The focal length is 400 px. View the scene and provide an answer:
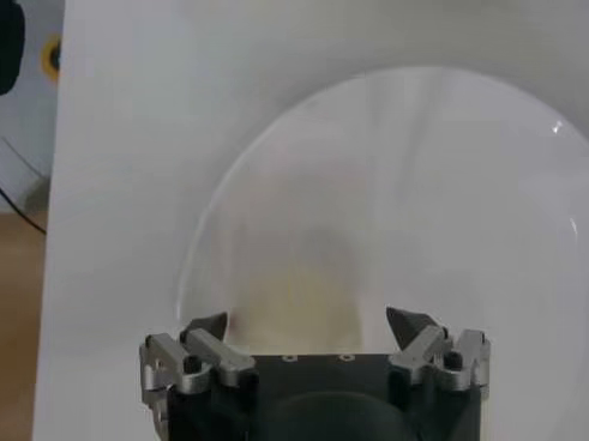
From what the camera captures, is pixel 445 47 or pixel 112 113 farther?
pixel 445 47

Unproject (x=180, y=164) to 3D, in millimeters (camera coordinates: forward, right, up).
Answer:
(248, -71, 35)

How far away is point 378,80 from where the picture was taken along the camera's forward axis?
24.2 cm

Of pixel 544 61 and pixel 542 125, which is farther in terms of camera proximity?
pixel 544 61

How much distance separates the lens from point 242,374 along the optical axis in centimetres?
14.8

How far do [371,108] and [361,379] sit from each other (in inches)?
6.44

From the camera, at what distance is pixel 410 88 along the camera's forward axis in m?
0.248

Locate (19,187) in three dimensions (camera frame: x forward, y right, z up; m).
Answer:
(0.760, -0.531, 0.064)

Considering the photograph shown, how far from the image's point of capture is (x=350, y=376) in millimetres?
152

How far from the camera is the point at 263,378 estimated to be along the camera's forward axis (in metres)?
0.154

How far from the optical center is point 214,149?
0.826ft

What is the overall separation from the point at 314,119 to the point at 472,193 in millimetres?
123

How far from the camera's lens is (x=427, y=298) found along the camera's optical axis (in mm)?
272

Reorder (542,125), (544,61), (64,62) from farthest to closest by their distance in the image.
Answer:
(544,61), (542,125), (64,62)

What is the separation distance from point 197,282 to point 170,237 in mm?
39

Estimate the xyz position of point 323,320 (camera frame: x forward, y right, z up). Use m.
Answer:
(0.259, 0.019, -0.065)

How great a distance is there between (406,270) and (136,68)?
0.708 ft

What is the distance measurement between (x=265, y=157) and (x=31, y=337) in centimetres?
102.8

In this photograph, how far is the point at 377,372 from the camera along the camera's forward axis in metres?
0.157

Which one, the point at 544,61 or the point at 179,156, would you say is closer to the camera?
the point at 179,156

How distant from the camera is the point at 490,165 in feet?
0.892

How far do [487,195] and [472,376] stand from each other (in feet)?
0.531

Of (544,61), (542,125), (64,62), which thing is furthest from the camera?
(544,61)
